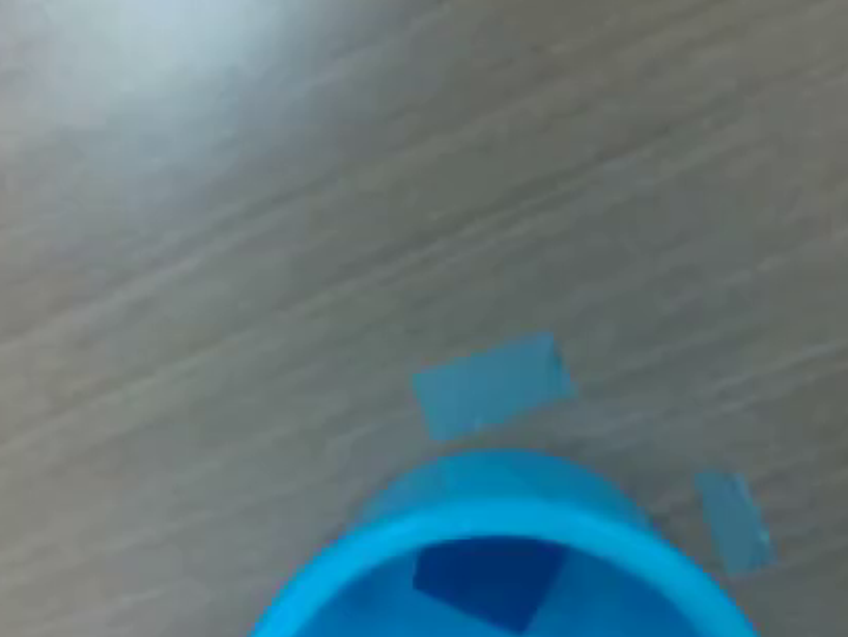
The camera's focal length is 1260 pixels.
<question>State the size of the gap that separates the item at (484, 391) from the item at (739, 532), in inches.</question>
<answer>1.3</answer>
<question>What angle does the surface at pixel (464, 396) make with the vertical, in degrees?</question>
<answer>90</answer>
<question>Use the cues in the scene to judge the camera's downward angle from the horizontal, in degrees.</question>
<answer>82</answer>
